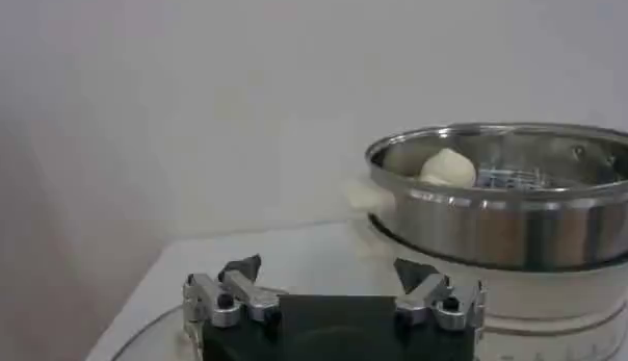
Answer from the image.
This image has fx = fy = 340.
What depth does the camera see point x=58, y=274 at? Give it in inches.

approximately 31.0 in

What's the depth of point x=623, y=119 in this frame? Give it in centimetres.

approximately 68.4 cm

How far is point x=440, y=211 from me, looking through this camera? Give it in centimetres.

approximately 30.2 cm

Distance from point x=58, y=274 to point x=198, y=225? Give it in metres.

approximately 0.361 m

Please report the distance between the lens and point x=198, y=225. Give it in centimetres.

approximately 75.1 cm

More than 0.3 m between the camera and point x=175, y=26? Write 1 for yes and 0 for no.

1

